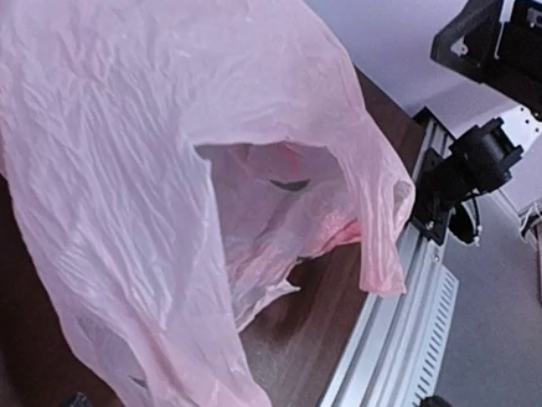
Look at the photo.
Can you tell how far the spot at pixel (520,406) is from the camera?
Approximately 47.3 centimeters.
camera to the spot at pixel (150,251) distance pls
Approximately 12.1 centimeters.
The spot at pixel (485,375) is how far from the spot at pixel (531,127)?
Approximately 32.7 centimeters.
